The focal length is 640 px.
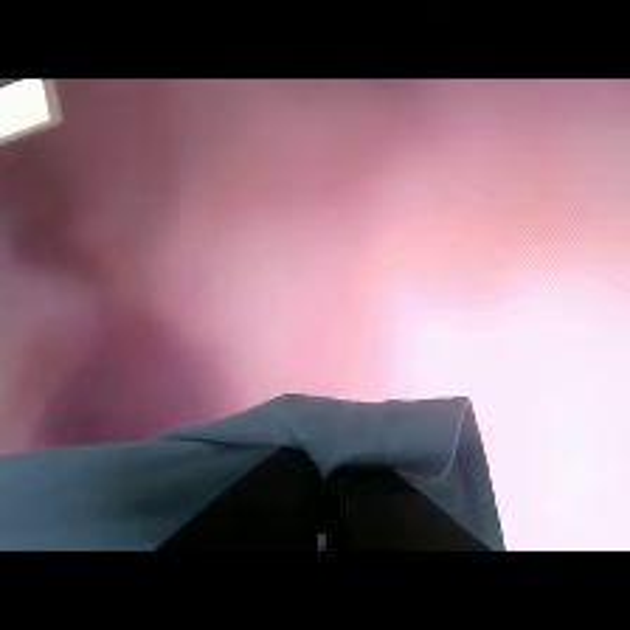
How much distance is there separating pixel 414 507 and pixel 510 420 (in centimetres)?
16.5

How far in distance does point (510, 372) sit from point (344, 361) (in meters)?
0.071

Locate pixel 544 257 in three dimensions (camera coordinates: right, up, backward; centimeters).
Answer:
(11.3, 3.9, -27.1)

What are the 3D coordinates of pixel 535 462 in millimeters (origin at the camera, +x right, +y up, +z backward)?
(104, -45, -257)

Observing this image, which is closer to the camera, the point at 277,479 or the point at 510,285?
the point at 277,479

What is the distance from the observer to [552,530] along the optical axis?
25.0cm

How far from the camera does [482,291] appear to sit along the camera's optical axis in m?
0.277

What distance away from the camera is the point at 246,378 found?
305mm

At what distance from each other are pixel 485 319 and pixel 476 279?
0.018 metres

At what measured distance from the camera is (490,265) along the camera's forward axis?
27.8 cm

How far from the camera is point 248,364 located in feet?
1.005

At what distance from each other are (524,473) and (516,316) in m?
0.065

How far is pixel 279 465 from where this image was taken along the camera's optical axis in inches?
5.35

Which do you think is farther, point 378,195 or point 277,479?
point 378,195

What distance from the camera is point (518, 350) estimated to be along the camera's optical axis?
10.56 inches

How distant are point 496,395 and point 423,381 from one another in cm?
3.0

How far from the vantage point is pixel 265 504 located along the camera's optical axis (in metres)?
0.115

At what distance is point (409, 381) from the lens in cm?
28.1

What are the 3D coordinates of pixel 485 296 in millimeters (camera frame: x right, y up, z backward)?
(90, 23, -276)

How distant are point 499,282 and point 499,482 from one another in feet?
0.275
